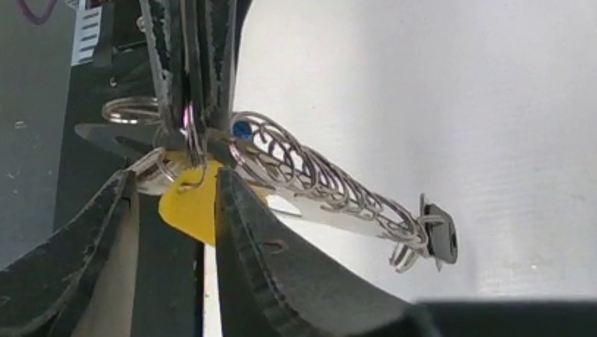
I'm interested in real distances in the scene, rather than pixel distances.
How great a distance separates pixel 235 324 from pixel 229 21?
2.62 inches

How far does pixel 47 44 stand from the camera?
55.2 cm

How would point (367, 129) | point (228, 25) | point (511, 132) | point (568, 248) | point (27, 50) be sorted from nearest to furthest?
point (228, 25) < point (568, 248) < point (511, 132) < point (367, 129) < point (27, 50)

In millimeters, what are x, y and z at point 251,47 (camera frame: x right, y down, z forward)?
(-37, -92, 480)

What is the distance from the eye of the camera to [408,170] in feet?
1.364

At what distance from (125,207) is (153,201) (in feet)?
1.182

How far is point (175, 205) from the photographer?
159 millimetres

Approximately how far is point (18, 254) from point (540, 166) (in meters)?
0.383

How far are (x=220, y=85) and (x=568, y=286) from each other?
0.291 metres

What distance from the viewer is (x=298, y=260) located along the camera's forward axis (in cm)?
9.4

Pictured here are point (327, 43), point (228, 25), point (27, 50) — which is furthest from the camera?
point (27, 50)

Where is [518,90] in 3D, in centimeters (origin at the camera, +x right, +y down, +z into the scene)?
(13.0, -4.9, 40.9)

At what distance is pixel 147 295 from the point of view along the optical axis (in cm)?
44.6

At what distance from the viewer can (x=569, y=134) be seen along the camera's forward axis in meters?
0.394

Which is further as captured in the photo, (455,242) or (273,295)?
(455,242)

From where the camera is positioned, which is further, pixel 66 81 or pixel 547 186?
pixel 66 81

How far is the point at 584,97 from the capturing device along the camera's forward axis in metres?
0.397

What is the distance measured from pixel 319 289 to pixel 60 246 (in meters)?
0.040

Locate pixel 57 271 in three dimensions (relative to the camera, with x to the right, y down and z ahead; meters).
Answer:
(-0.033, 0.014, 0.083)

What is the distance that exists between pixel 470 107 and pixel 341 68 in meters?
0.089

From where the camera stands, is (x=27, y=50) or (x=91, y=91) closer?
(x=91, y=91)

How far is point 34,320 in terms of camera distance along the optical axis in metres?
0.064

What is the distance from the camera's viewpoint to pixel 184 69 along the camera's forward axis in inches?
5.23
